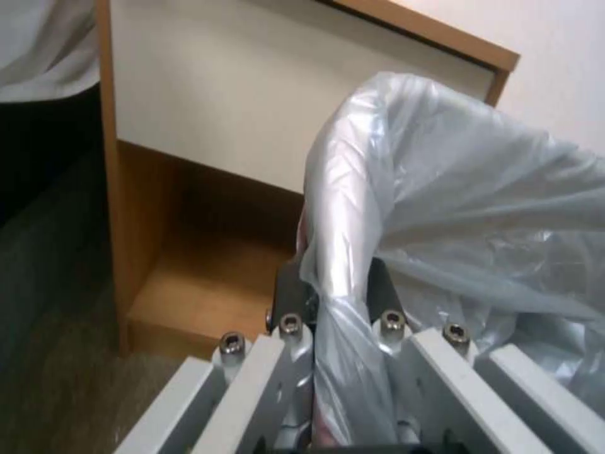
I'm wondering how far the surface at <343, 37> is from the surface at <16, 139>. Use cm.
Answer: 34.9
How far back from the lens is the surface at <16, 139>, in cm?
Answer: 32.2
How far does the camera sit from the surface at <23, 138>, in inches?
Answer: 13.0
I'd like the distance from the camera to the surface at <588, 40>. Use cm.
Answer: 61.1
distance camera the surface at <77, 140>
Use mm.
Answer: 437
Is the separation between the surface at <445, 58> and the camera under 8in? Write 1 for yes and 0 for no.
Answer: 0
